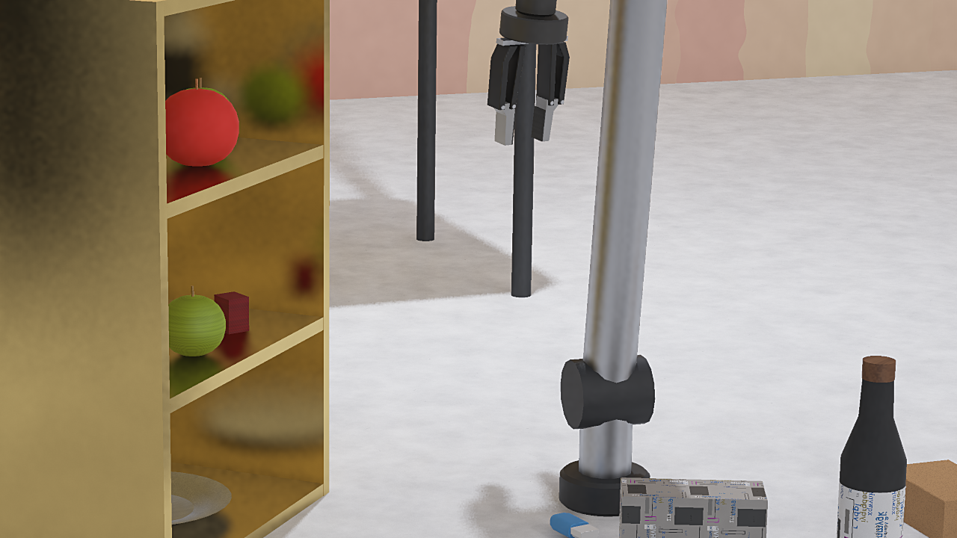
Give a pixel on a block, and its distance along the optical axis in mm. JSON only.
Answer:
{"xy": [234, 311], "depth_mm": 2331}

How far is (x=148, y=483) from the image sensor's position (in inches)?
83.45

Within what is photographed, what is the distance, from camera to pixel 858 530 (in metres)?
2.137

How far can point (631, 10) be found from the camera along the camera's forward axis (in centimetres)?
224.6

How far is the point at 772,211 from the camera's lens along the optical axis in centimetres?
390.2

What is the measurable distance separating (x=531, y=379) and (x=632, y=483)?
0.654 metres

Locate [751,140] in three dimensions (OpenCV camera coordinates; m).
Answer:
(0.527, -0.247, 4.548)

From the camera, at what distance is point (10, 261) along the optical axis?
212.4 centimetres

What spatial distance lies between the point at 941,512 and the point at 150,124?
34.36 inches

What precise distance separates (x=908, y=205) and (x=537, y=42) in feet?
5.110

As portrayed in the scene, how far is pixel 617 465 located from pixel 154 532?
1.693ft

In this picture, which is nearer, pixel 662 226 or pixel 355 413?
pixel 355 413

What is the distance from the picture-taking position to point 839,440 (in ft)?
8.742

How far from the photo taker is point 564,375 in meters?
2.421

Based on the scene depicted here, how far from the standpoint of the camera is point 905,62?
545.9 cm

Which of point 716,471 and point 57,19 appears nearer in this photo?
point 57,19

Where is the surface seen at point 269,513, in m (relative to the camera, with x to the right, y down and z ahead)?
(-0.208, 0.244, 2.351)

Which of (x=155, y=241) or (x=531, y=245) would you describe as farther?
(x=531, y=245)
